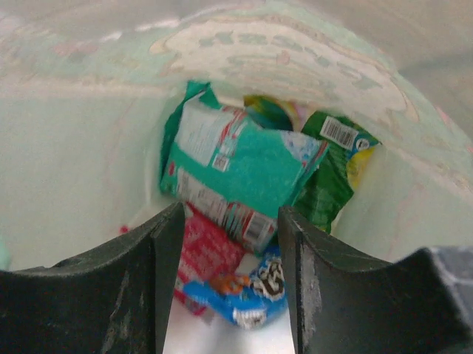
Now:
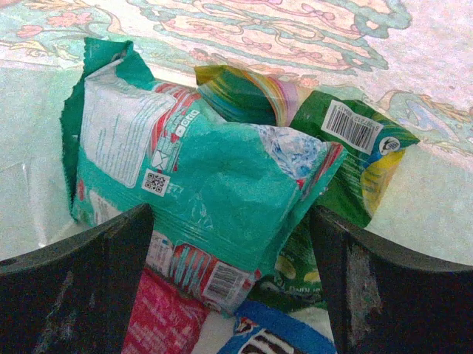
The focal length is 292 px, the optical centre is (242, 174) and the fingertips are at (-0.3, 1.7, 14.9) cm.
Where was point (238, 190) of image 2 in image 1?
[268, 168]
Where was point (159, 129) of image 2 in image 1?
[225, 132]
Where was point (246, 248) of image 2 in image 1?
[271, 204]
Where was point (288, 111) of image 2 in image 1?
[300, 123]
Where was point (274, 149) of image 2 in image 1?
[290, 144]
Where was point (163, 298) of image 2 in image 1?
[219, 236]
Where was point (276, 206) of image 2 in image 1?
[289, 178]
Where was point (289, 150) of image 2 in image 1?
[298, 145]
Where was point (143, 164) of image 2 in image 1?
[214, 151]
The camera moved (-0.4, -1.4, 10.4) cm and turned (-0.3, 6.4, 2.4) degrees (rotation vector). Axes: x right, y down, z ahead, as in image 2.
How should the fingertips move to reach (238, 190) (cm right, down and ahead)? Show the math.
Same point in image 1: (268, 168)
Lens distortion: small
Corrected for the turn = (268, 168) rotated by (0.3, -6.4, -2.4) degrees = (235, 166)
Disparity in y = 166 − 190 = -24 px
Pixels from centre = 166 − 174 = -8 px
Depth = (focal length × move down − pixels from centre × move ahead) ÷ disparity = (292 × (-1.4) − (-8) × 10.4) ÷ (-24) = (-408.8 − (-83.2)) ÷ (-24) = -325.6 ÷ (-24) = 13.6 cm
Right of the camera = (x − centre x) × depth ÷ focal length = (238 − 242) × 13.6 ÷ 292 = -0.2 cm
Down from the camera = (y − centre y) × depth ÷ focal length = (190 − 174) × 13.6 ÷ 292 = 0.7 cm
Offset = (right, down, depth) − fingertips = (-0.2, 0.7, 13.6) − (-0.3, 1.7, 14.9) = (0.1, -1.0, -1.3) cm
Would closing now pinch that exact spot? maybe
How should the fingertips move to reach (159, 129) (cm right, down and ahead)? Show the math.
Same point in image 1: (225, 132)
Lens distortion: small
Corrected for the turn = (225, 132) rotated by (0.3, -6.4, -2.4) degrees = (190, 131)
Disparity in x = 190 − 159 = 31 px
Pixels from centre = 190 − 242 = -52 px
Depth = (focal length × move right − pixels from centre × move ahead) ÷ disparity = (292 × (-0.4) − (-52) × 10.4) ÷ 31 = (-116.8 − (-540.8)) ÷ 31 = 424 ÷ 31 = 13.7 cm
Right of the camera = (x − centre x) × depth ÷ focal length = (159 − 242) × 13.7 ÷ 292 = -3.9 cm
Down from the camera = (y − centre y) × depth ÷ focal length = (129 − 174) × 13.7 ÷ 292 = -2.1 cm
Offset = (right, down, depth) − fingertips = (-3.9, -2.1, 13.7) − (-0.3, 1.7, 14.9) = (-3.6, -3.8, -1.2) cm
Would closing now pinch that exact spot? no
